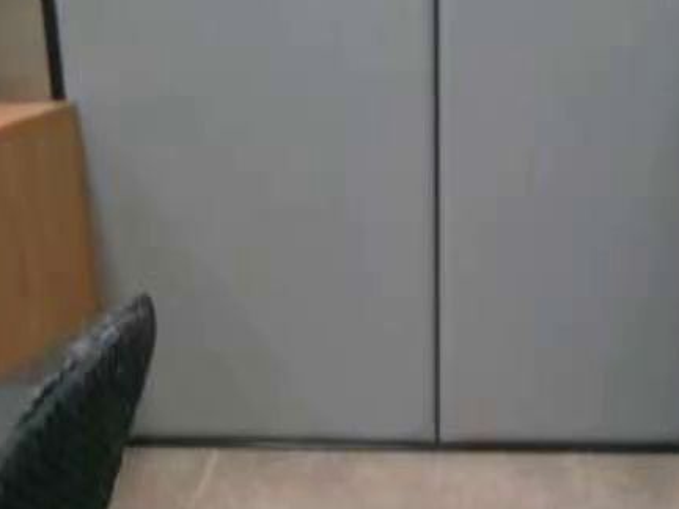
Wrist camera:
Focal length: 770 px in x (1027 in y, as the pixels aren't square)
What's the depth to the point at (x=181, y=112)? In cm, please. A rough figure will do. 118
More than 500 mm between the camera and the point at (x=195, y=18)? yep
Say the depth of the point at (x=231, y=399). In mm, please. 1293
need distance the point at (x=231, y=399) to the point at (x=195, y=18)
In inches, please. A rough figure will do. 18
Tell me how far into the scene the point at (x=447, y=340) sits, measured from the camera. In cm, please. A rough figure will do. 120
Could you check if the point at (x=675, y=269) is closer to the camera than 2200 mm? yep
